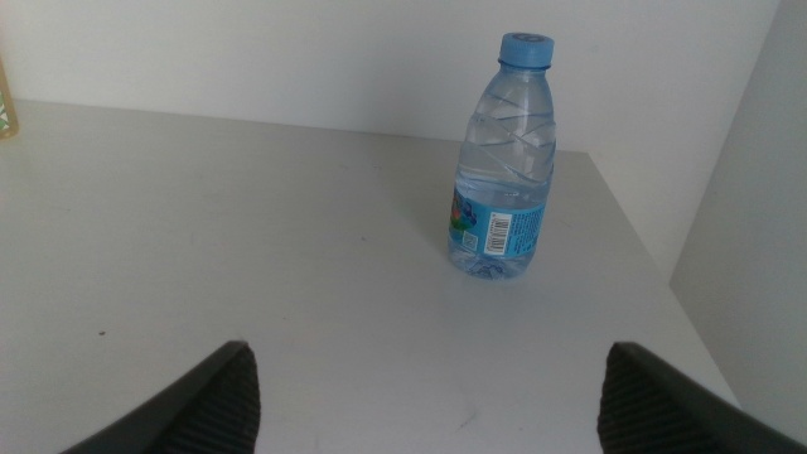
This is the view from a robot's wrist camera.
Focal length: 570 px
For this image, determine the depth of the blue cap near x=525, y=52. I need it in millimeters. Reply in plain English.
The range from the camera to the blue cap near x=525, y=52 is 345 millimeters.
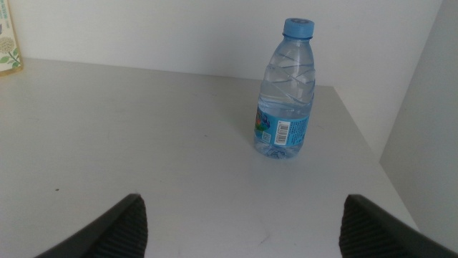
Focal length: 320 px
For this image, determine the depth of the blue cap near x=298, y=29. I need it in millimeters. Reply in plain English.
The range from the camera to the blue cap near x=298, y=29 is 344 millimeters.
